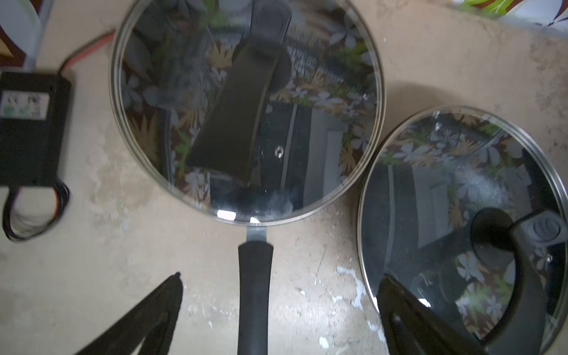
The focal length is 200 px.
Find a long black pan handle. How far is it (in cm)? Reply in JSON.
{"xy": [255, 252], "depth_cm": 20.8}
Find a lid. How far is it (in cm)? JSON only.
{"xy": [247, 90], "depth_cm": 14.8}
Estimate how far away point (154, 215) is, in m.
0.277
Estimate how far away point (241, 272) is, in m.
0.208
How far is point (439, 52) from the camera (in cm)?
38.0
